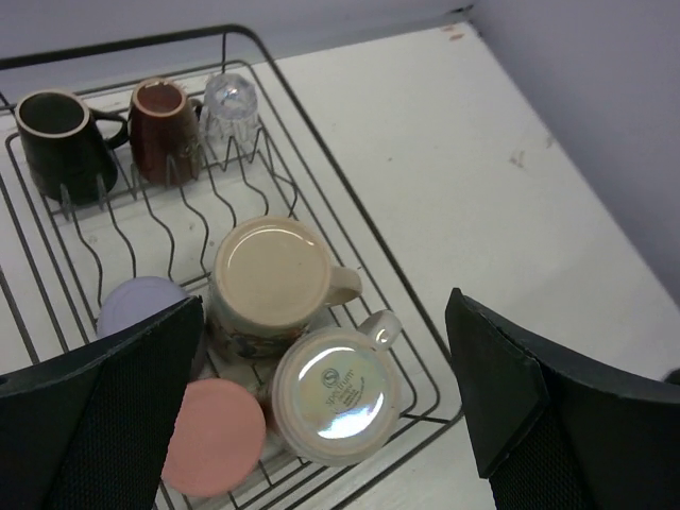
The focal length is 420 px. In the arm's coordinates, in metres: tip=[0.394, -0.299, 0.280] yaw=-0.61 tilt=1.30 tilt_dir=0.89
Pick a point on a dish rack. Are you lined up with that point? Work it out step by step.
Dish rack: pixel (145, 228)
Going straight down, the gripper lands at: (280, 382)
Gap right in the image ≈ -0.129 m
Gap up in the image ≈ 0.161 m
Image right, in the arm's axes = (cos(yaw), sin(yaw)) = (cos(-0.61), sin(-0.61)) = (0.820, -0.573)
Image up, in the arm's axes = (-sin(yaw), cos(yaw)) = (0.573, 0.820)
Move = gap right × image right + gap up × image up = -0.129 × (0.820, -0.573) + 0.161 × (0.573, 0.820) = (-0.014, 0.206) m
New position = tip + move = (0.394, -0.299) + (-0.014, 0.206) = (0.380, -0.093) m
Length of the move = √((-0.014)² + 0.206²) = 0.206 m
Lined up (within 0.02 m)? 0.206 ≥ 0.02, so no
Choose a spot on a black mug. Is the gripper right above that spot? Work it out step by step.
Black mug: pixel (67, 151)
Going straight down, the gripper lands at: (280, 382)
Gap right in the image ≈ -0.176 m
Gap up in the image ≈ 0.175 m
Image right, in the arm's axes = (cos(yaw), sin(yaw)) = (cos(-0.61), sin(-0.61)) = (0.820, -0.573)
Image up, in the arm's axes = (-sin(yaw), cos(yaw)) = (0.573, 0.820)
Move = gap right × image right + gap up × image up = -0.176 × (0.820, -0.573) + 0.175 × (0.573, 0.820) = (-0.044, 0.244) m
New position = tip + move = (0.394, -0.299) + (-0.044, 0.244) = (0.350, -0.055) m
Length of the move = √((-0.044)² + 0.244²) = 0.248 m
Lined up (within 0.02 m)? 0.248 ≥ 0.02, so no
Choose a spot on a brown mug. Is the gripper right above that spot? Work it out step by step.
Brown mug: pixel (164, 121)
Going straight down, the gripper lands at: (280, 382)
Gap right in the image ≈ -0.107 m
Gap up in the image ≈ 0.208 m
Image right, in the arm's axes = (cos(yaw), sin(yaw)) = (cos(-0.61), sin(-0.61)) = (0.820, -0.573)
Image up, in the arm's axes = (-sin(yaw), cos(yaw)) = (0.573, 0.820)
Move = gap right × image right + gap up × image up = -0.107 × (0.820, -0.573) + 0.208 × (0.573, 0.820) = (0.031, 0.232) m
New position = tip + move = (0.394, -0.299) + (0.031, 0.232) = (0.425, -0.067) m
Length of the move = √(0.031² + 0.232²) = 0.234 m
Lined up (within 0.02 m)? 0.234 ≥ 0.02, so no
